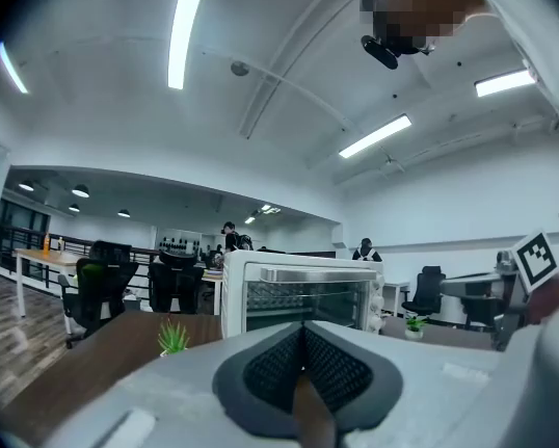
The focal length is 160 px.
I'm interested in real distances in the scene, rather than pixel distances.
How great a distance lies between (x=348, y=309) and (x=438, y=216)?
2.801 metres

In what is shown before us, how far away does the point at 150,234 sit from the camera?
12.731 ft

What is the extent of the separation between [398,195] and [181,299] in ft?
12.204

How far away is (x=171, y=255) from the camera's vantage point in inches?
46.25

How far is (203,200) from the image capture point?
176.34 inches

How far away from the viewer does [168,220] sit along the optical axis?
3957 mm

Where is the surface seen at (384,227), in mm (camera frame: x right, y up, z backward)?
(2082, -26, -2713)

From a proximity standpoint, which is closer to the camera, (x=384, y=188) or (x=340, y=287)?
(x=340, y=287)

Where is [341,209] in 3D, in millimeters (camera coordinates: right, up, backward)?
(1492, 373, -3632)

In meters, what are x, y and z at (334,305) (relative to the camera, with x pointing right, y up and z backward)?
(0.175, -0.263, -0.448)

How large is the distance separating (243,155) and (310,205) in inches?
64.50

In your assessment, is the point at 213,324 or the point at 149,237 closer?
the point at 213,324

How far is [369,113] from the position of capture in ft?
6.285

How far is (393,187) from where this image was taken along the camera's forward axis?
264.3 cm

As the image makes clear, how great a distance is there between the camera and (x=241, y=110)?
242.8 centimetres

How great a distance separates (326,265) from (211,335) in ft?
1.403

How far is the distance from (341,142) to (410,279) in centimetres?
277.5

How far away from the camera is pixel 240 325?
0.225 metres

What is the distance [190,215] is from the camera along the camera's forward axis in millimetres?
4265

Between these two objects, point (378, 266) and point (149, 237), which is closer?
point (378, 266)

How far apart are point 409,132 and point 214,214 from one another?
493.8cm

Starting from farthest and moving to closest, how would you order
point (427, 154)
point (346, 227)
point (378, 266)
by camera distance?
point (346, 227) → point (427, 154) → point (378, 266)

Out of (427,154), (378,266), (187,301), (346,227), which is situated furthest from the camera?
(346,227)
